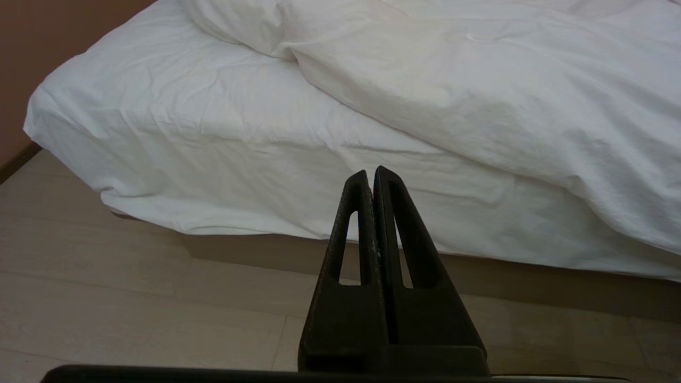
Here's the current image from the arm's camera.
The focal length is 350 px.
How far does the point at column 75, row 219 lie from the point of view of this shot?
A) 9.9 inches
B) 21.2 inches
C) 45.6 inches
C) 45.6 inches
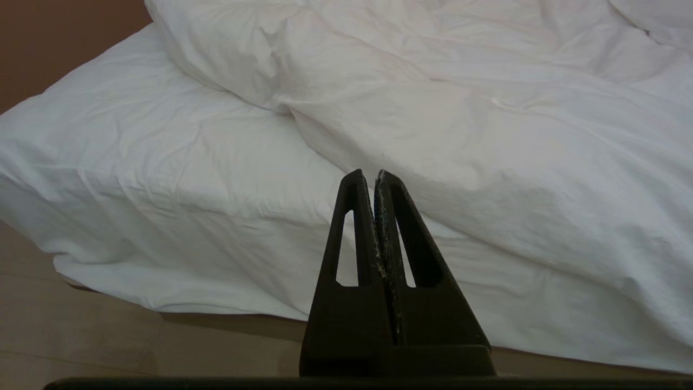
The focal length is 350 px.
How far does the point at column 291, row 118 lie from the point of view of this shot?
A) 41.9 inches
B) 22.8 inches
B) 22.8 inches
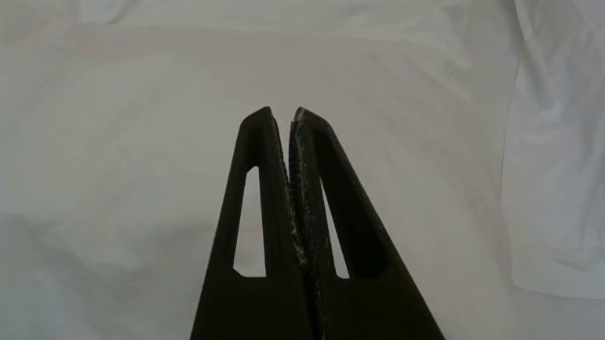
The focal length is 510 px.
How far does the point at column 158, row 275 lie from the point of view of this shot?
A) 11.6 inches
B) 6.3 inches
A) 11.6 inches
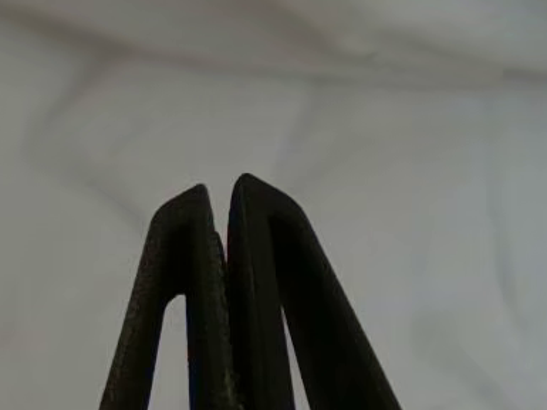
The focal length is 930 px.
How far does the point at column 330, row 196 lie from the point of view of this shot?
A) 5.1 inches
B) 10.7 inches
B) 10.7 inches
